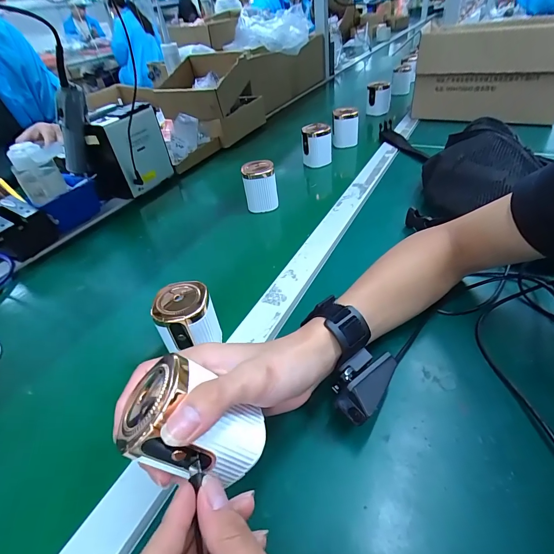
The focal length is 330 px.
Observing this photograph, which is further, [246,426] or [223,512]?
[246,426]

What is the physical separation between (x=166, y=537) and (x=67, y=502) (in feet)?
1.911

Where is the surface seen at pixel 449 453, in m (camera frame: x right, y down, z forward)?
(0.136, 0.139, 0.264)

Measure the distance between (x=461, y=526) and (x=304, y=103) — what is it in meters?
1.193

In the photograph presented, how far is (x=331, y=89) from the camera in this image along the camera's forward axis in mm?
1335

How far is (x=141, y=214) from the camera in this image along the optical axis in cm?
68.2

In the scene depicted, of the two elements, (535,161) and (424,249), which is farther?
(535,161)

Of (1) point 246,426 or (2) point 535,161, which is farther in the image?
(2) point 535,161

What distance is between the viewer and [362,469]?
0.864ft

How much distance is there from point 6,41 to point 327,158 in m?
0.882

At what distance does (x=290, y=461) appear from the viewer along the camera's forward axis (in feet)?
0.883

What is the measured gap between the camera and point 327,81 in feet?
4.394

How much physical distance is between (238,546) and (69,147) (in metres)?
0.681

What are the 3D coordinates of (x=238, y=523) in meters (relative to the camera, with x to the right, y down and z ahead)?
(-0.018, 0.116, 0.158)

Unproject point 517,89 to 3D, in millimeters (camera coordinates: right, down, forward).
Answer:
(512, -399, 709)

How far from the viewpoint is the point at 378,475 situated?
0.259 metres

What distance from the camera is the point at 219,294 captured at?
814 mm

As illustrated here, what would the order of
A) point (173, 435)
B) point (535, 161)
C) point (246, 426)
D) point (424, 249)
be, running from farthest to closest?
point (535, 161) > point (424, 249) > point (246, 426) > point (173, 435)

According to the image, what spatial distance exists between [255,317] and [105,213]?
45.0 centimetres

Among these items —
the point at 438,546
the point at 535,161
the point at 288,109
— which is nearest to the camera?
the point at 438,546

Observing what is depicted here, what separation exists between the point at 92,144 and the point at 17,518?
62.0 centimetres

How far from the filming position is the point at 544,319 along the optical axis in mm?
342

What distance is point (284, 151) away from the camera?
3.138 ft
